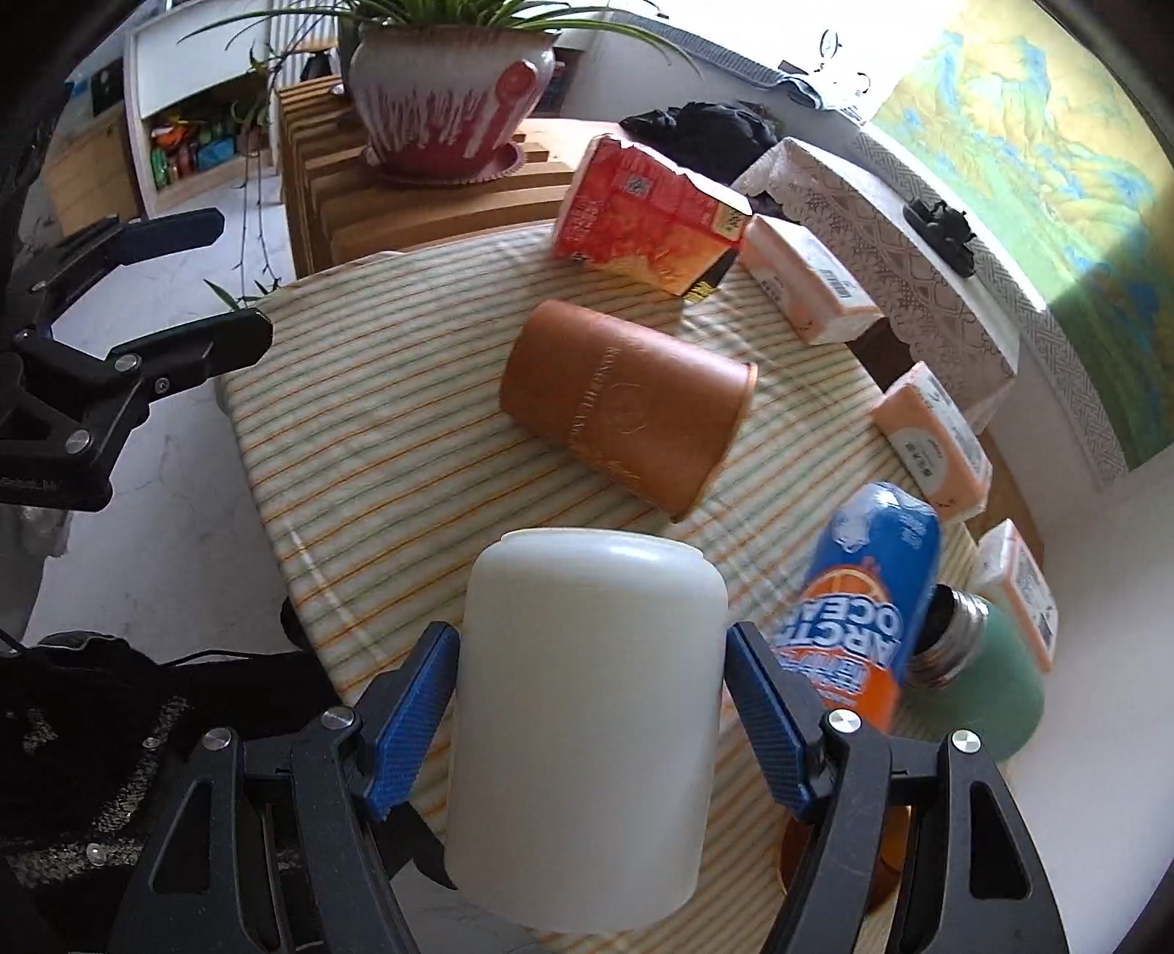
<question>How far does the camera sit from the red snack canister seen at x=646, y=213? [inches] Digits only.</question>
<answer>7.8</answer>
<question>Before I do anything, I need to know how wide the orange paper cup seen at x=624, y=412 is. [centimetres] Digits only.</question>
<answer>5.7</answer>
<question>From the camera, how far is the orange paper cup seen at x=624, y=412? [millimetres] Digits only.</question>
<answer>153</answer>
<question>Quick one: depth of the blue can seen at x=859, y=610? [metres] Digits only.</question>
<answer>0.147</answer>
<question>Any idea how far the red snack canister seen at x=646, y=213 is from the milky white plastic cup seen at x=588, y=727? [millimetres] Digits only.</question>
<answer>229</answer>
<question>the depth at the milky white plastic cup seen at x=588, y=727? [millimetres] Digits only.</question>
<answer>85</answer>
